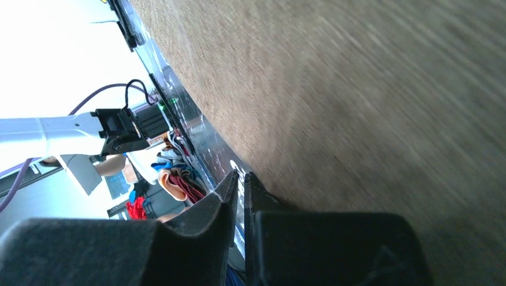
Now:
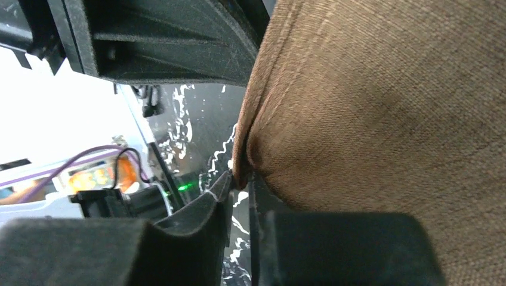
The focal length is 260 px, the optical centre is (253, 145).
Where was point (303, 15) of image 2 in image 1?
out of view
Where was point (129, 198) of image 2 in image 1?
[135, 115]
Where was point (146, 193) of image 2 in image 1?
[147, 108]
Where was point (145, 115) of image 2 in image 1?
[130, 46]
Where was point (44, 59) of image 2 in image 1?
out of view
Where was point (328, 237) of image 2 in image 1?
on the gripper
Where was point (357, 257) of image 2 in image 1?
on the gripper
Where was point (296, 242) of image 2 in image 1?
on the gripper
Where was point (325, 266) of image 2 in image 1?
on the gripper
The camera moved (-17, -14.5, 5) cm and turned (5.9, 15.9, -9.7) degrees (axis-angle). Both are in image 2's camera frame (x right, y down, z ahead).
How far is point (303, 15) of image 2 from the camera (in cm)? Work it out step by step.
Match in image 1: out of view, so can't triangulate
Depth by eye ≈ 10.4 cm
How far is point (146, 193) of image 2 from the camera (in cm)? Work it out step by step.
Match in image 1: (147, 108)
Lens distortion: small
Without the rotation = (147, 108) rotated by (-5.9, -15.9, 9.7) degrees = (59, 104)
Disparity in y = 104 − 193 = -89 px
Pixels from centre = 104 − 145 = -41 px
Depth = (focal length × move down − pixels from centre × move ahead) ÷ disparity = (260 × (-14.5) − (-41) × 5) ÷ (-89) = (-3770 − (-205)) ÷ (-89) = -3565 ÷ (-89) = 40.1 cm
